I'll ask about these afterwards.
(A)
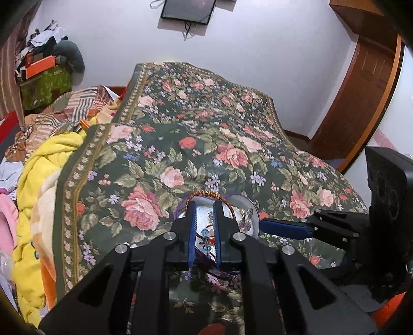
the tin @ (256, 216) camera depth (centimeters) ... 18.1
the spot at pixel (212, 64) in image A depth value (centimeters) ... 124.9
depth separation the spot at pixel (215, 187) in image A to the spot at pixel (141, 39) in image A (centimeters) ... 71.0
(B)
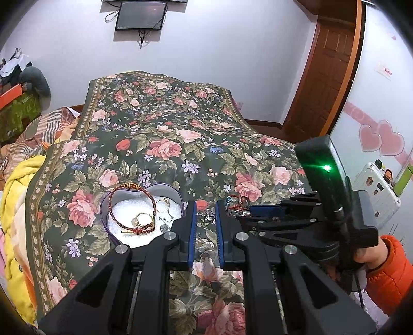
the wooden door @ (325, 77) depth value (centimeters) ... 127.6
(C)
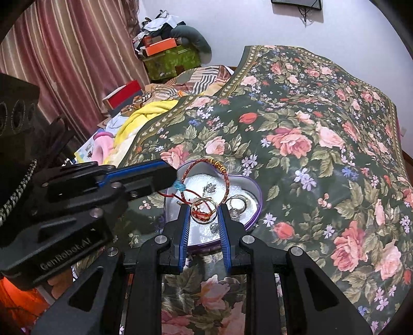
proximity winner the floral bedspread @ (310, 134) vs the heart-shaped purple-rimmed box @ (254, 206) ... heart-shaped purple-rimmed box
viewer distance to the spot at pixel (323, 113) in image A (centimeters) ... 173.0
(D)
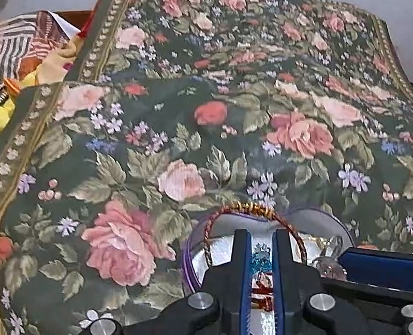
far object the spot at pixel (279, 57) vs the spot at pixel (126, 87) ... spot at pixel (279, 57)
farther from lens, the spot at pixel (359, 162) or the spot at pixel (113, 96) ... spot at pixel (113, 96)
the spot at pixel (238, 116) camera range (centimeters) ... 26.5
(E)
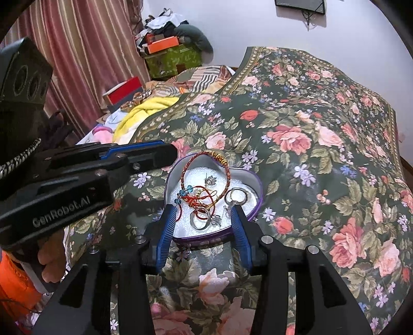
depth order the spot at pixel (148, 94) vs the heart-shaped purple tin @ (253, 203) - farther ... spot at pixel (148, 94)
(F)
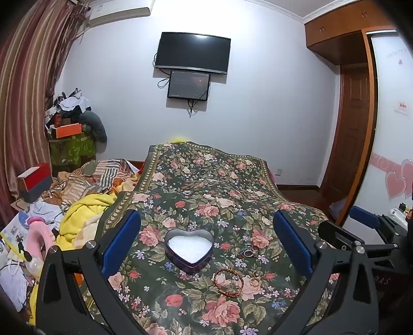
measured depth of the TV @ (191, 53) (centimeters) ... 128.5
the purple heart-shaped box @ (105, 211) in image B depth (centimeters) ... 14.9
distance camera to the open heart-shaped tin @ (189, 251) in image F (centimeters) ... 27.5
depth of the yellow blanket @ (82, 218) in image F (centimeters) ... 34.5
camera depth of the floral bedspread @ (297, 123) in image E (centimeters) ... 20.9
